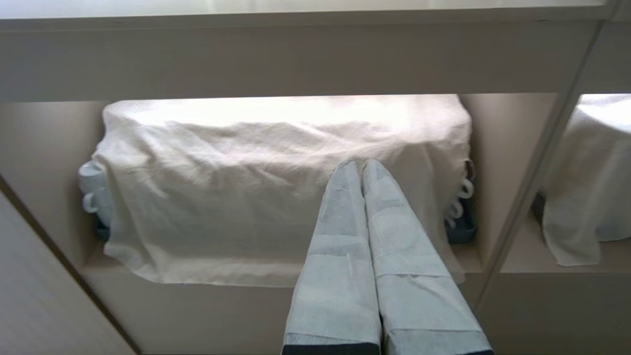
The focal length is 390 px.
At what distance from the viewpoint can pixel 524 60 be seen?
46.3 centimetres

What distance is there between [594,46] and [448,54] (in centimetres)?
16.9

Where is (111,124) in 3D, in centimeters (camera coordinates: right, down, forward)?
(-42.8, -11.1, 83.7)

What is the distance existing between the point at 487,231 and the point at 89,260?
808mm

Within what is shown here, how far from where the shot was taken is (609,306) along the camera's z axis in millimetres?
820

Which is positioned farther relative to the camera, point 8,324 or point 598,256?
point 8,324

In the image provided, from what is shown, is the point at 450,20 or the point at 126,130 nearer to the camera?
the point at 450,20

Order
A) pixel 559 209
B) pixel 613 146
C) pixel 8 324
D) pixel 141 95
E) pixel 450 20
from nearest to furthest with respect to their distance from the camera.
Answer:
pixel 450 20 → pixel 141 95 → pixel 613 146 → pixel 559 209 → pixel 8 324

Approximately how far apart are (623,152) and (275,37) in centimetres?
64.7

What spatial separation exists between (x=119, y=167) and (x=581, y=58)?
0.770 meters

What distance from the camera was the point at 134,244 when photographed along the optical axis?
80.6 centimetres

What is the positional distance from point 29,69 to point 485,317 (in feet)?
3.073

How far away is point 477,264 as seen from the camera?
76.1 centimetres

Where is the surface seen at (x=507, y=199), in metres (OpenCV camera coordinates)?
(0.325, 0.037, 0.649)

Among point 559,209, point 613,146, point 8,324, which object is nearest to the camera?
point 613,146

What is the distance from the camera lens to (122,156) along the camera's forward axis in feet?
2.562

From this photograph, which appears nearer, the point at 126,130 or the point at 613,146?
the point at 613,146

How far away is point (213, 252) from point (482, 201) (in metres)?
0.548

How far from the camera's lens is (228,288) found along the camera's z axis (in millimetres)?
805

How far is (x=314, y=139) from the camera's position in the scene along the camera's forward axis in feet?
2.536

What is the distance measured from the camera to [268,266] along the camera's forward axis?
783mm

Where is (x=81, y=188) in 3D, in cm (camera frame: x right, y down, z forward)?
(-45.6, 2.2, 77.2)

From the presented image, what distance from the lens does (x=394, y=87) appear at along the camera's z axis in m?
0.491
